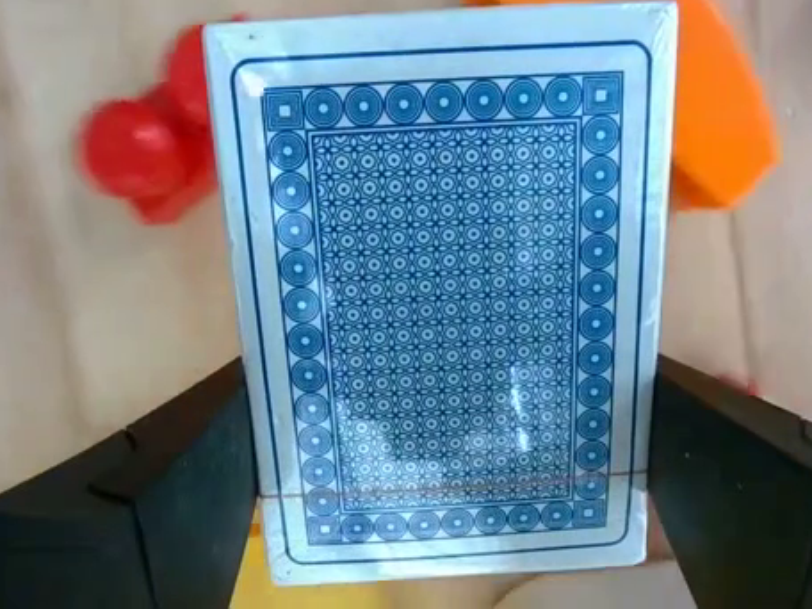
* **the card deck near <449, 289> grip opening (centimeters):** 6.4
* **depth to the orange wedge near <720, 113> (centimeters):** 14.8
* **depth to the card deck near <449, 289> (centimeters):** 8.7
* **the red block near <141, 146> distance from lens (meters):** 0.153
